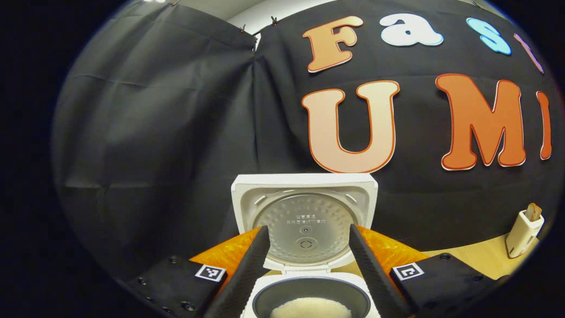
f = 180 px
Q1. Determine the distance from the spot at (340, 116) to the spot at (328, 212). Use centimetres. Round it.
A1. About 38 centimetres apart.

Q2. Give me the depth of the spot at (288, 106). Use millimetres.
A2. 731 millimetres or so.

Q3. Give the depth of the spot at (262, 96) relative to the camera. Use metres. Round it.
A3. Estimated at 0.83 metres.

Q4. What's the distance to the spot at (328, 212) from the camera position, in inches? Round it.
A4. Depth: 11 inches.

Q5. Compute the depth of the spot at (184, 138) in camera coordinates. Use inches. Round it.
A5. It's roughly 22 inches from the lens.

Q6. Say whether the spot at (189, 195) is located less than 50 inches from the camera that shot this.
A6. Yes.

